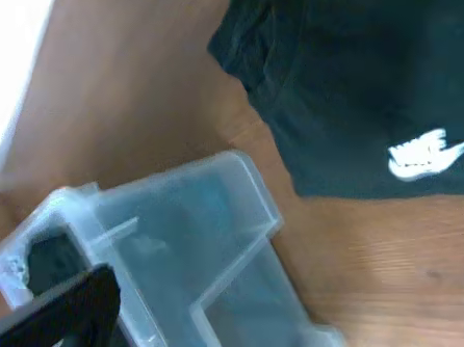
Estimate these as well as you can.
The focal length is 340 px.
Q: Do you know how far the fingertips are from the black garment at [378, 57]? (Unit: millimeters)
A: It measures 103 mm.
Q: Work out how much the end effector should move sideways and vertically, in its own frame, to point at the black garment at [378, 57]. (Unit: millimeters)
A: Move 43 mm right and 50 mm up.
